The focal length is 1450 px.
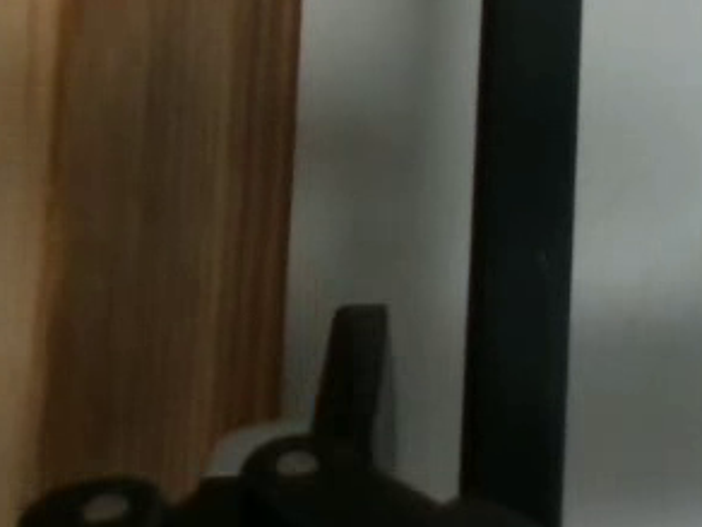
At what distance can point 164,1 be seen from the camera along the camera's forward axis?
19.9 cm

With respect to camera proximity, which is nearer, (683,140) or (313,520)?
(313,520)

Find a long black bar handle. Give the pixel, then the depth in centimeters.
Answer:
(530, 92), 20.4 centimeters

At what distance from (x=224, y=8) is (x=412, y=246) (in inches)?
2.65

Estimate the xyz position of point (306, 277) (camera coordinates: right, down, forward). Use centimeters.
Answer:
(-0.8, 0.3, 27.6)

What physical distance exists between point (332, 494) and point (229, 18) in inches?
4.61

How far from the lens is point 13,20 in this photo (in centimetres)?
16.5

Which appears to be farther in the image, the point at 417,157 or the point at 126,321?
the point at 417,157

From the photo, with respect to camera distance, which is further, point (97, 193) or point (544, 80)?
point (544, 80)

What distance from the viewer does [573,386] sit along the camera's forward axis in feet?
0.872

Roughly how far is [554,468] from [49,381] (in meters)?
0.073

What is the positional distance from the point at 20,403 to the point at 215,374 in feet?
0.216

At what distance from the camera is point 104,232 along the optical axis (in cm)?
18.2

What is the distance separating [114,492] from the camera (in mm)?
133

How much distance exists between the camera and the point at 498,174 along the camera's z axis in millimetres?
204

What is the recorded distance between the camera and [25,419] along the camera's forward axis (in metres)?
0.166

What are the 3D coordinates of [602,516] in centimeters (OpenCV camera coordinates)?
(4.5, 4.6, 26.4)

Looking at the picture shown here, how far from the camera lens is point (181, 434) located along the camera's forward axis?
21.5 centimetres
